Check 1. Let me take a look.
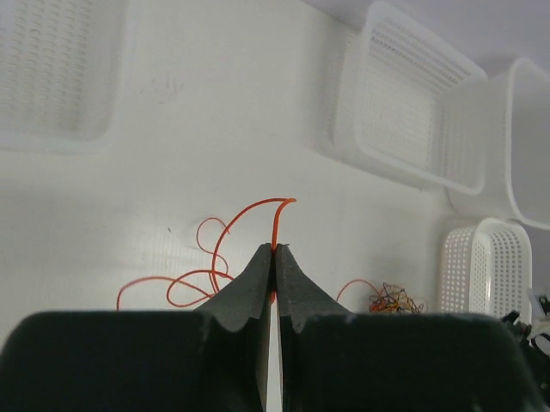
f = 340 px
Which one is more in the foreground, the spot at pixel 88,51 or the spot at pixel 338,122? Closer: the spot at pixel 88,51
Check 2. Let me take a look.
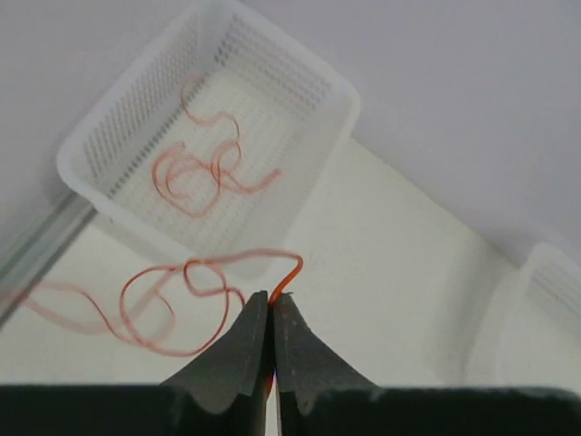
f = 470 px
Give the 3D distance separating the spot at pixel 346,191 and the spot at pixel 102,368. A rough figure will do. About 17 in apart.
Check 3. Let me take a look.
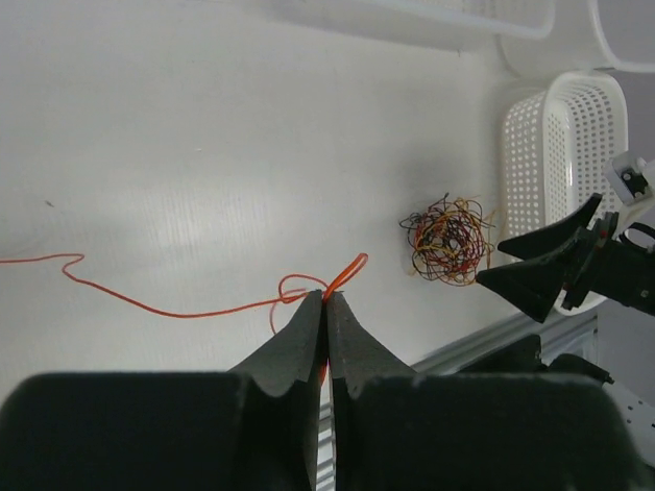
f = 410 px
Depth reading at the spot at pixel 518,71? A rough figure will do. Somewhere near 24 in.
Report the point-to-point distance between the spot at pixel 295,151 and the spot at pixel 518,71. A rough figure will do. Straight line: 16 in.
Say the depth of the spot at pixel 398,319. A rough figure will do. Approximately 21 in.
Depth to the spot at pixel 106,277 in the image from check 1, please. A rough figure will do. It's 17 in away.
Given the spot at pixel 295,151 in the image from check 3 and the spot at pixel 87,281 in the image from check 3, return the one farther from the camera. the spot at pixel 295,151 in the image from check 3
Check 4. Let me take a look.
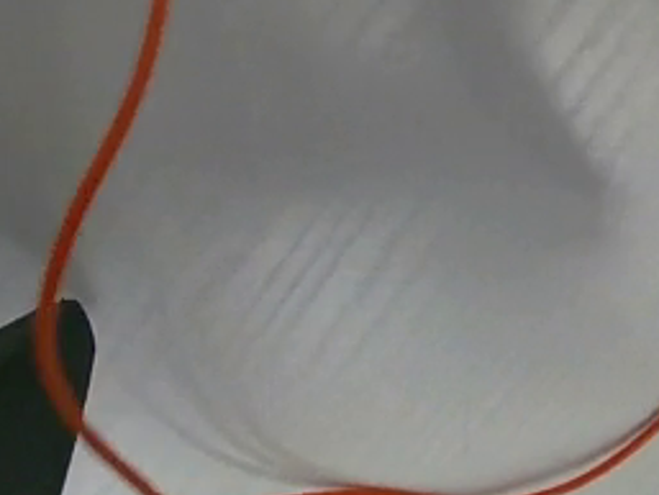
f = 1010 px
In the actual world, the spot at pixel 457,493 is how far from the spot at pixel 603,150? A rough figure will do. Looks like 3 in.
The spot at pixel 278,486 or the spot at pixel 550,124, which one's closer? Should be the spot at pixel 550,124.
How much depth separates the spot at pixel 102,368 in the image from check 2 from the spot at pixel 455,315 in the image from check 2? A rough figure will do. The spot at pixel 455,315 in the image from check 2 is farther by 9 in.
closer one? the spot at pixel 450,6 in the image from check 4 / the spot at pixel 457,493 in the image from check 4 It looks like the spot at pixel 450,6 in the image from check 4 is nearer.
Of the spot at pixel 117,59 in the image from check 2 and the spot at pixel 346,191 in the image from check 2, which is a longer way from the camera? It's the spot at pixel 346,191 in the image from check 2.
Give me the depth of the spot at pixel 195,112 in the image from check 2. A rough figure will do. Its depth is about 26 in.
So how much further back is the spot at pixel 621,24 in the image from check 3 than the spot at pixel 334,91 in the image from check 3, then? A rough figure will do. 8 in, approximately.
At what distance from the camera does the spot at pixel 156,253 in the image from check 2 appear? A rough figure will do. Looks like 23 in.
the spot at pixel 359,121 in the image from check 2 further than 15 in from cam yes
